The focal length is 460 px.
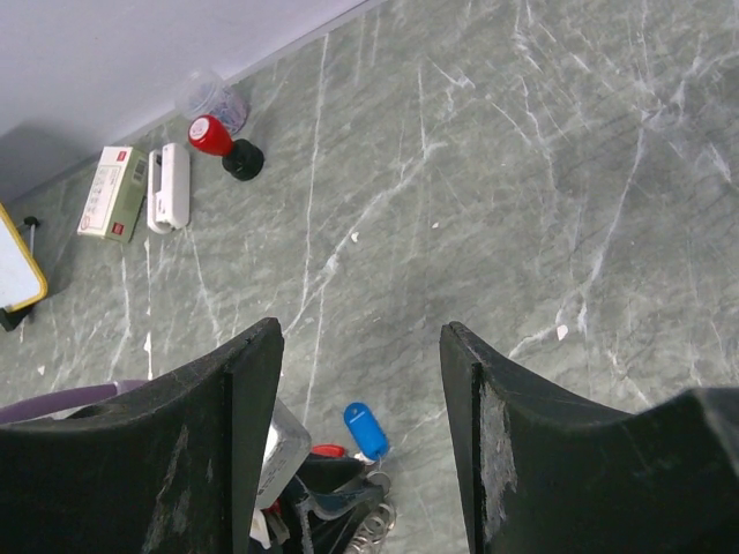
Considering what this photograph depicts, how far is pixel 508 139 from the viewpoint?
384 mm

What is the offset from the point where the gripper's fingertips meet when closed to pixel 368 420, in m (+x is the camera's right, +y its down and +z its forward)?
(-0.004, 0.101, 0.214)

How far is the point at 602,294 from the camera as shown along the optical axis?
0.323m

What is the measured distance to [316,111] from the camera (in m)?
0.479

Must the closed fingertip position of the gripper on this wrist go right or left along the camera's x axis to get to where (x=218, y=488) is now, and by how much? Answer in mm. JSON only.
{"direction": "left", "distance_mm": 28}

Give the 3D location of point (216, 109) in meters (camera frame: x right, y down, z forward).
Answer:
(-0.175, -0.178, 0.488)

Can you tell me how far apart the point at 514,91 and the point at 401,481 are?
1.104 ft

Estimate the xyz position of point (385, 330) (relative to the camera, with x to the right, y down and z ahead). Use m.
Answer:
(0.006, 0.048, 0.383)

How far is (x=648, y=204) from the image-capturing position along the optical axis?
1.071 feet

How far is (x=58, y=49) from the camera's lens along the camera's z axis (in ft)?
1.618

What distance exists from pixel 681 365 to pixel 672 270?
0.064 meters

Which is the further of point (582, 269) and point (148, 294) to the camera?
point (148, 294)

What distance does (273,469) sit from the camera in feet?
0.679

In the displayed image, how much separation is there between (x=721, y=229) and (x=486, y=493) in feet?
1.016

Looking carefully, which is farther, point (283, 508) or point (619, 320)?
point (619, 320)

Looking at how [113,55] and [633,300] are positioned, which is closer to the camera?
[633,300]

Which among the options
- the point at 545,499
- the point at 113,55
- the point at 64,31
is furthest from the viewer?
the point at 113,55

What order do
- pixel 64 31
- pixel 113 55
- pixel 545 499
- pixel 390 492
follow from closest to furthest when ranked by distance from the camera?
pixel 545 499 < pixel 390 492 < pixel 64 31 < pixel 113 55

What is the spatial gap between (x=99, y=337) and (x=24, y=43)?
327 mm

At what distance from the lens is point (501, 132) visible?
15.29 inches

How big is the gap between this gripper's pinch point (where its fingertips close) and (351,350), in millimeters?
247

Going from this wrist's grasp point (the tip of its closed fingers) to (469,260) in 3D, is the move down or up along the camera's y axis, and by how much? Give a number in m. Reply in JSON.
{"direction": "up", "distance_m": 0.028}

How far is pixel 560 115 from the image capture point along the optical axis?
0.371 m

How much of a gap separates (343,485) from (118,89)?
0.536 meters

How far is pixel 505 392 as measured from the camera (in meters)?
0.083

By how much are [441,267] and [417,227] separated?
4.3 cm

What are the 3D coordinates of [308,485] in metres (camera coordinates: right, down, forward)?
(-0.047, 0.143, 0.305)
